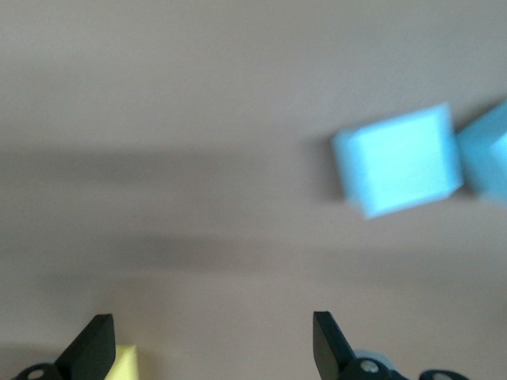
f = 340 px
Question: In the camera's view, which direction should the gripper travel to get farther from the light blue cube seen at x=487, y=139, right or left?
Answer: left

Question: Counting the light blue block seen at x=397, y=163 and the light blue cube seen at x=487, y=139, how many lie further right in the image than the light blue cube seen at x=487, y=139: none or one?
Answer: none

